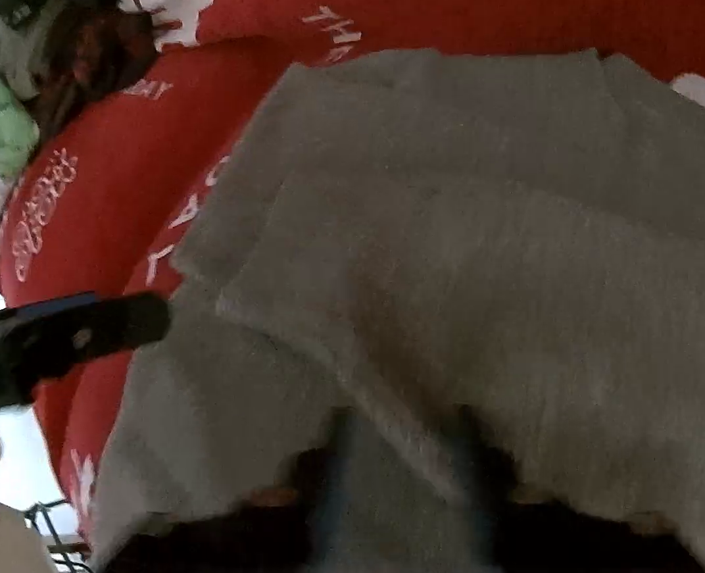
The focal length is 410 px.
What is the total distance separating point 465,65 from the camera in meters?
0.197

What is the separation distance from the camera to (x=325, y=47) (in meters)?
0.275

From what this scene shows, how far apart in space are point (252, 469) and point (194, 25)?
0.452 meters

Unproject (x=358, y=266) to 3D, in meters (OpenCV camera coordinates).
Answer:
(0.002, -0.007, 0.148)

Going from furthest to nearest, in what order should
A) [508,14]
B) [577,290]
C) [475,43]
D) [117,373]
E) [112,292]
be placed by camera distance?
[112,292]
[117,373]
[475,43]
[508,14]
[577,290]

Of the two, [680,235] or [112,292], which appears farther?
[112,292]

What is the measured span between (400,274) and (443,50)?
0.166m

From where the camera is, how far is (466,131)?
0.578 ft

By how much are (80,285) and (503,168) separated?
37.4 centimetres

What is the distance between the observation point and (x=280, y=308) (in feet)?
0.484

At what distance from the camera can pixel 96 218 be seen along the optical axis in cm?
35.1

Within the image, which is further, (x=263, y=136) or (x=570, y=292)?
(x=263, y=136)

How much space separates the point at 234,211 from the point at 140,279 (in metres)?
0.121

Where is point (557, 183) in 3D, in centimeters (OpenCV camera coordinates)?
(8.6, -4.6, 15.3)

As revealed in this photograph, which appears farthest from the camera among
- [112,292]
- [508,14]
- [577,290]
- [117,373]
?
[112,292]

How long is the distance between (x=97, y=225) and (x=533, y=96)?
0.389m

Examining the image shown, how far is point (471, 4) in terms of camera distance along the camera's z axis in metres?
0.170

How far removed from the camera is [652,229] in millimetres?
129

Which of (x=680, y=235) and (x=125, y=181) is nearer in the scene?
(x=680, y=235)

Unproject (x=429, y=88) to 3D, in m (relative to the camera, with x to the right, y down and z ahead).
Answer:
(0.038, -0.107, 0.195)

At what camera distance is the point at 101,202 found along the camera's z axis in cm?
35.6

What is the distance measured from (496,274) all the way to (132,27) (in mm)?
566

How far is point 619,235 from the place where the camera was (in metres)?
0.130
